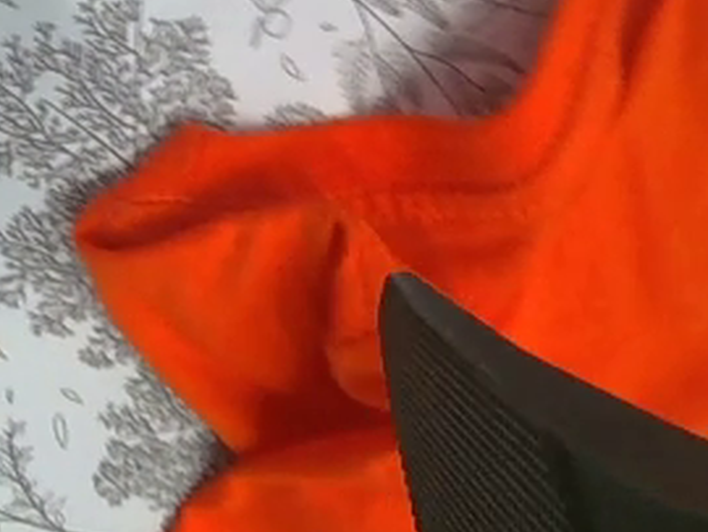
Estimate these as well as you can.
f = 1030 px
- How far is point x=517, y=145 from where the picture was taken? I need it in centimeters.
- ~23.7 centimeters.
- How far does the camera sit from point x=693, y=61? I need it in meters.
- ~0.255 meters.
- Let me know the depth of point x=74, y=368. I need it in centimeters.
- ~23.2 centimeters.
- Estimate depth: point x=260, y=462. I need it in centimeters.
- ~25.4 centimeters.
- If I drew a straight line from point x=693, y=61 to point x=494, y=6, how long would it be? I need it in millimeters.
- ~52 millimeters.
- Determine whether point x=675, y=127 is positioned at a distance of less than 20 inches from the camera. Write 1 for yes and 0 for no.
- 1
